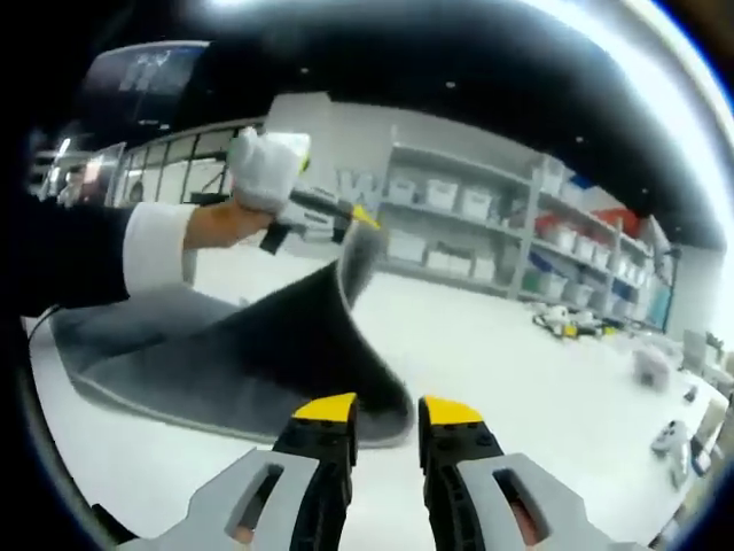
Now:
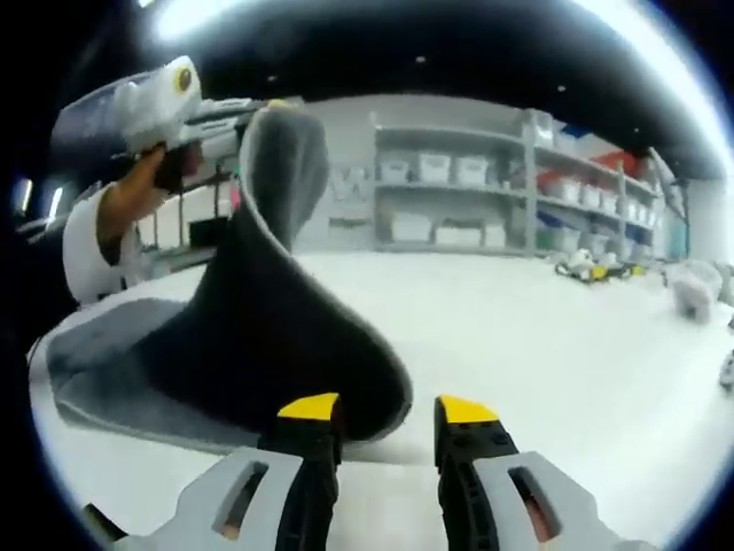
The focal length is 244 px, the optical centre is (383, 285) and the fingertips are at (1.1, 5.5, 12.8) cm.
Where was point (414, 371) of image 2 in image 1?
[410, 388]
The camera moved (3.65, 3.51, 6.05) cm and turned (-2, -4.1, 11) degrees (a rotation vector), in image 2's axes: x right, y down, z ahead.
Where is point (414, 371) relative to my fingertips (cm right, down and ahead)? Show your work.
Same point in image 1: (410, 388)
Lens distortion: too large to triangulate
Estimated depth: about 20.4 cm
Right of the camera: about 2.8 cm
Down from the camera: about 7.5 cm
Offset = (right, down, depth) - fingertips = (2.8, 7.5, 20.4) - (1.1, 5.5, 12.8) = (1.7, 2.0, 7.6) cm
Would closing now pinch that exact spot? no
